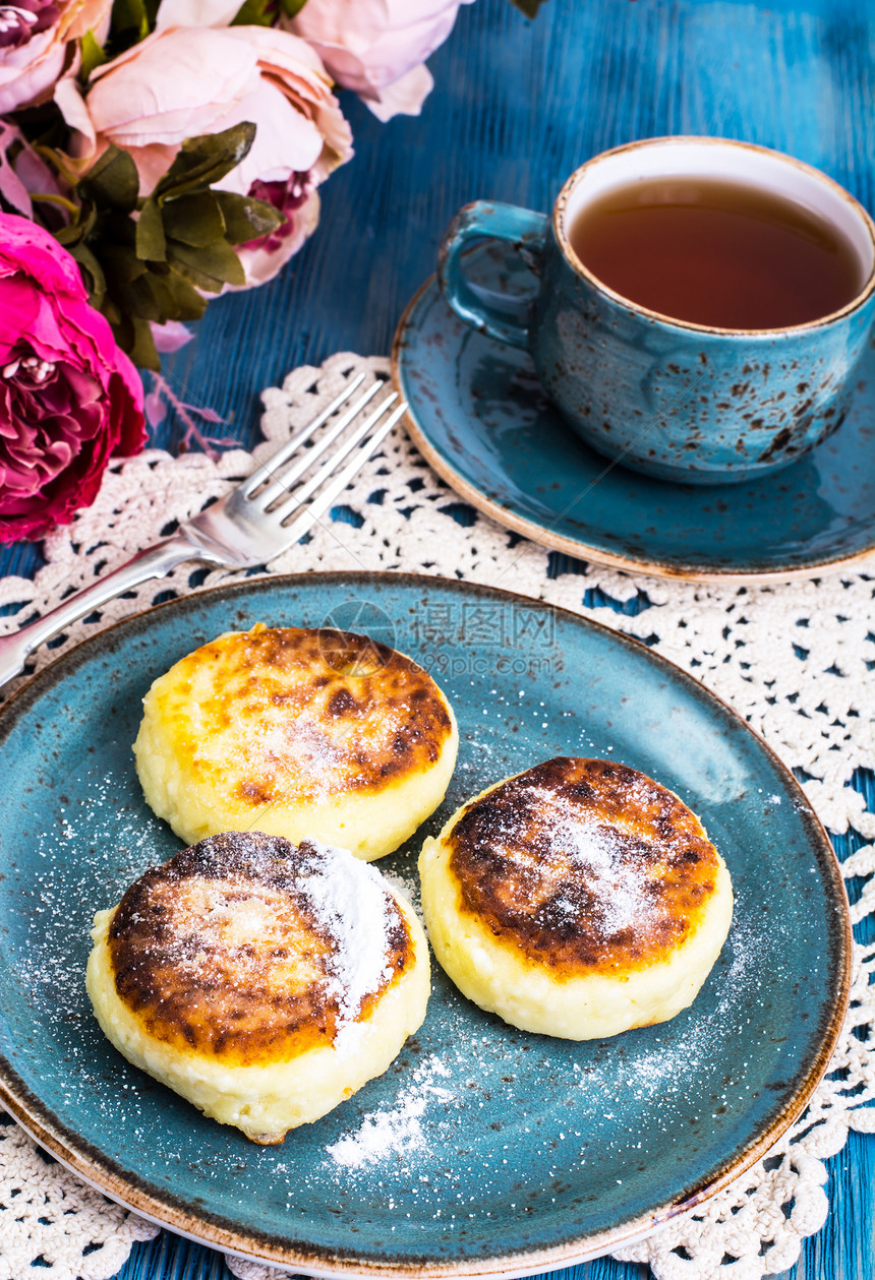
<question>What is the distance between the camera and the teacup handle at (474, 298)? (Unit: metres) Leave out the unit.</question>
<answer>0.555</answer>
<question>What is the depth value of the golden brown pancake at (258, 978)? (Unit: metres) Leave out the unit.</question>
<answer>0.406</answer>
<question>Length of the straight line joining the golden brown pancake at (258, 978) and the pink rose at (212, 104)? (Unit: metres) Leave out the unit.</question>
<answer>0.214</answer>
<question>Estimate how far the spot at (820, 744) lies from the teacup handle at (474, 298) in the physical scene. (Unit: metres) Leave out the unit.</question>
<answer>0.166</answer>
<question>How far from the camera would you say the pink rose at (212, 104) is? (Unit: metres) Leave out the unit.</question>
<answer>0.466</answer>
